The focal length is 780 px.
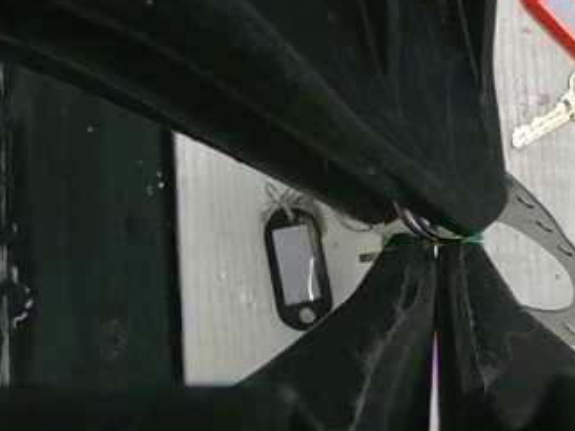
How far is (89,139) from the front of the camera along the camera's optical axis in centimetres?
33.0

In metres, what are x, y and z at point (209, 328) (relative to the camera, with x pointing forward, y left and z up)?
(0.322, 0.029, -0.044)

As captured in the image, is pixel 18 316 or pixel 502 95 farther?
pixel 18 316

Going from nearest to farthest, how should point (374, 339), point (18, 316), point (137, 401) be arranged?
1. point (137, 401)
2. point (374, 339)
3. point (18, 316)

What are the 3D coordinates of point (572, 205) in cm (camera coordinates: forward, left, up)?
(30.4, -11.7, 0.4)

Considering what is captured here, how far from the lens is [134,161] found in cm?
32.8

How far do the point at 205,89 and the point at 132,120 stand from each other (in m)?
0.23

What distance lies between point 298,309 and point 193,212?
0.06m

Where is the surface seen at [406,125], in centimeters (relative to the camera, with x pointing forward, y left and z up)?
(11.5, -1.8, 1.4)

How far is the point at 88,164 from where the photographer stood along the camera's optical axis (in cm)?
33.0

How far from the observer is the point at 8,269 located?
1.088 feet

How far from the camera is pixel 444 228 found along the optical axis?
0.13 m

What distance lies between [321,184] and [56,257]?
220 millimetres

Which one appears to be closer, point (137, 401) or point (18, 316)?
point (137, 401)

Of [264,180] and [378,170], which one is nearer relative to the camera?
[378,170]

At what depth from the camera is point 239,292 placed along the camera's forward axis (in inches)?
12.63

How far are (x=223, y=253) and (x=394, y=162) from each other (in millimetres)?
213

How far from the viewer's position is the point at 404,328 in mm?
99

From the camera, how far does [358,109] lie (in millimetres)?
109

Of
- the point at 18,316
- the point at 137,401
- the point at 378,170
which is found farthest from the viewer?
the point at 18,316

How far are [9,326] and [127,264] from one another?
5.0 cm

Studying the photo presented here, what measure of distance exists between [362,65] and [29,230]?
0.817 ft

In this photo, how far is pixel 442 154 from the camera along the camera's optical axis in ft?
0.40
